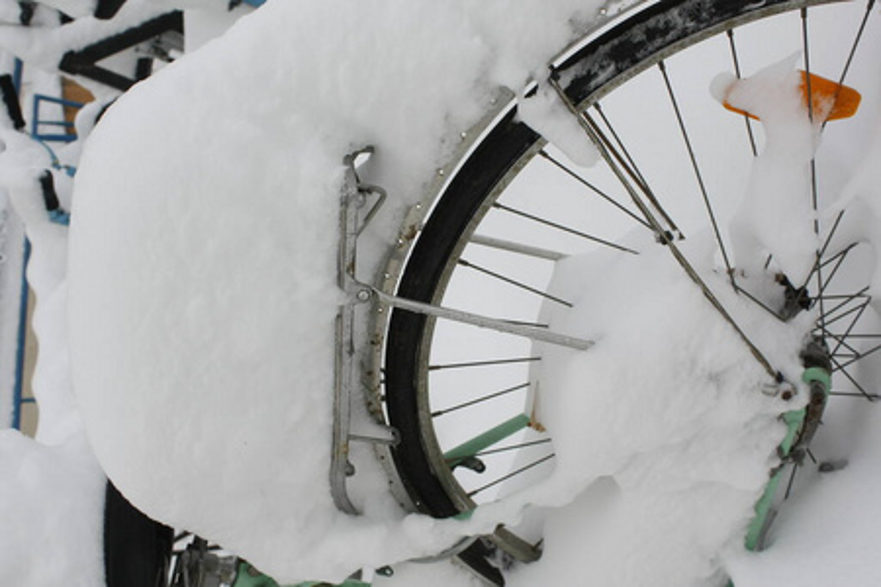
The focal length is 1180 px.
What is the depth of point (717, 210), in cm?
134.6
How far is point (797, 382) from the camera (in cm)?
101.5
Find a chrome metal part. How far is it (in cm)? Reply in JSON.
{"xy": [347, 327], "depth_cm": 96.2}
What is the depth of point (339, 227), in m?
0.935
